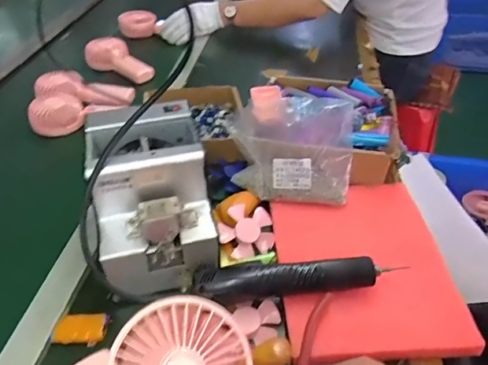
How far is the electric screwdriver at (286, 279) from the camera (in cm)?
48.2
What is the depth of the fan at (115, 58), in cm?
94.0
